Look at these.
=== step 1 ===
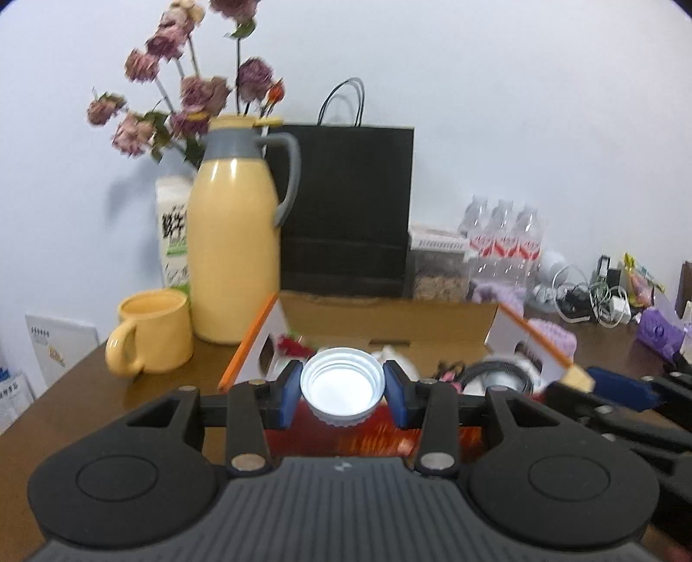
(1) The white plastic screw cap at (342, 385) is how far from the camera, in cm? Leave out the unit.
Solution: 13.8
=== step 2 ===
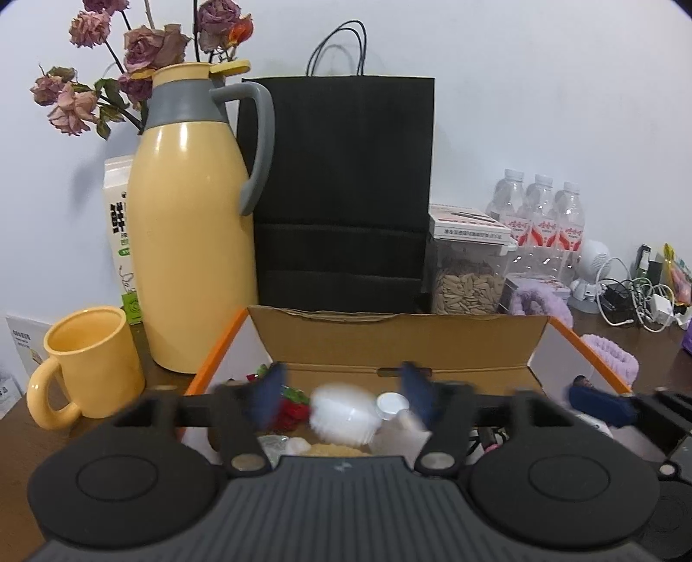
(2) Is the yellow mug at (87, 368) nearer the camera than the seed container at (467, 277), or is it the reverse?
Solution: yellow mug
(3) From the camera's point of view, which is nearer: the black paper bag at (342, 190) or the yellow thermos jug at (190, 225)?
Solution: yellow thermos jug
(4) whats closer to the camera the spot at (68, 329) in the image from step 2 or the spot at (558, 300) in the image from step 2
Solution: spot at (68, 329) in the image from step 2
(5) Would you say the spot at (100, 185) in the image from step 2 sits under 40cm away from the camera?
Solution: no
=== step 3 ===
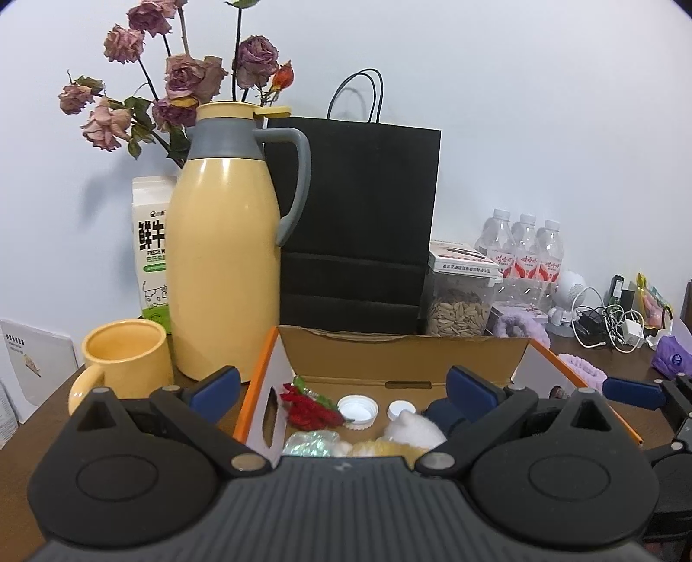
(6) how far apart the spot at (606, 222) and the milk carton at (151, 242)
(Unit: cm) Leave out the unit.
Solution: 89.6
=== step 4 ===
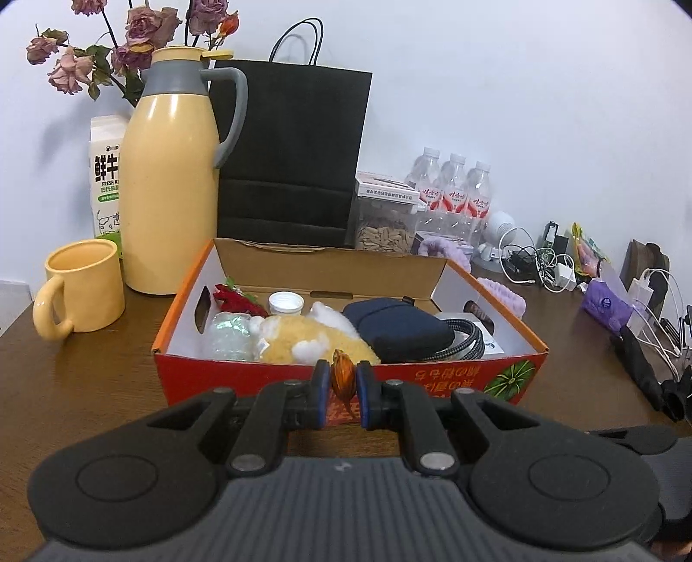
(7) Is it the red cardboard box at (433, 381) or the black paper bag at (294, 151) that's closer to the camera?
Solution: red cardboard box
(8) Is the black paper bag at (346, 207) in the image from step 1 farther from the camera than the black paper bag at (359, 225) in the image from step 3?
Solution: yes
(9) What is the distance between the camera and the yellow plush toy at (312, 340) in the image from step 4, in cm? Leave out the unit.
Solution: 21.0
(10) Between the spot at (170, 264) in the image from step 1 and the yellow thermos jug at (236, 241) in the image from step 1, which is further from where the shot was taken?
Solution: spot at (170, 264) in the image from step 1
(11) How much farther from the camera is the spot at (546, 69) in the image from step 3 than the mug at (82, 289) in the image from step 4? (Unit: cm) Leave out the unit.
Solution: 20.6
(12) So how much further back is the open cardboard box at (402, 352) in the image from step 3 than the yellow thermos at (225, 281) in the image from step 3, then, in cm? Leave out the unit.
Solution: 5.2
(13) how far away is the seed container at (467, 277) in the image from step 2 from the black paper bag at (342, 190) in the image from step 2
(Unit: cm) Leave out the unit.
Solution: 19.6
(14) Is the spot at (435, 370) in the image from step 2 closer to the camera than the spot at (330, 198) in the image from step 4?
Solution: yes
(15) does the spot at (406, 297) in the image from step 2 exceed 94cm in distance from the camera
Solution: no
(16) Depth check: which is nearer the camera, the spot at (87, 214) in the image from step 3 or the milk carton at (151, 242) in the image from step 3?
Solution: milk carton at (151, 242) in the image from step 3
